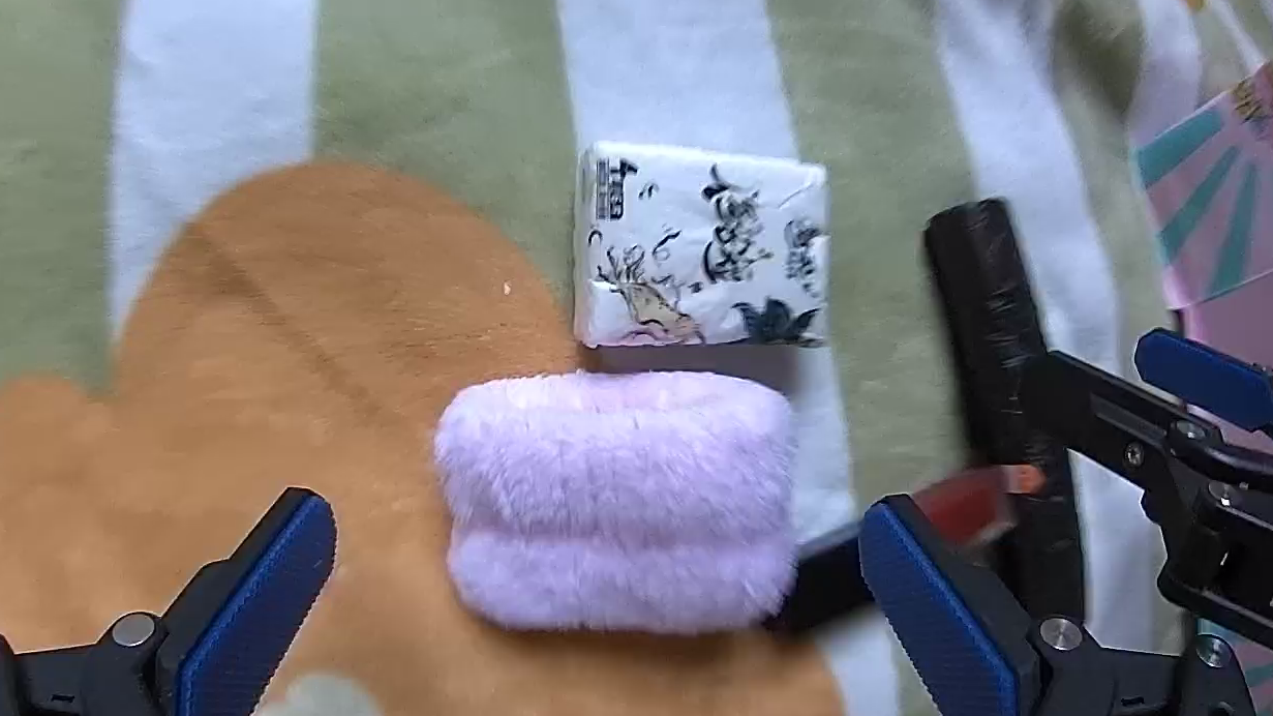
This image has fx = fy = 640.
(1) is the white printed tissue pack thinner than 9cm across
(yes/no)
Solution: Yes.
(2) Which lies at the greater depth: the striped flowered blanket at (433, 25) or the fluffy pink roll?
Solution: The striped flowered blanket.
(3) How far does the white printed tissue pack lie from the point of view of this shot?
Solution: 14.4cm.
